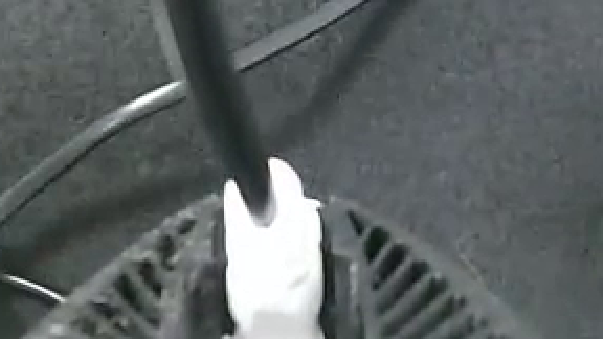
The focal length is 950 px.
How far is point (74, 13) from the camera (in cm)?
23.7
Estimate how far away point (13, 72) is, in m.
0.234
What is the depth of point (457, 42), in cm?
22.7
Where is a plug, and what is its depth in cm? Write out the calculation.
Position in the image: (269, 281)
Edge pixels: (226, 279), (320, 269)
Apparent span = sqrt((320 - 226)**2 + (279 - 269)**2) = 95 px
Real span ~ 1.2 cm
Depth = focal length * real span / apparent span = 950 * 1.2 / 95 = 12.0 cm
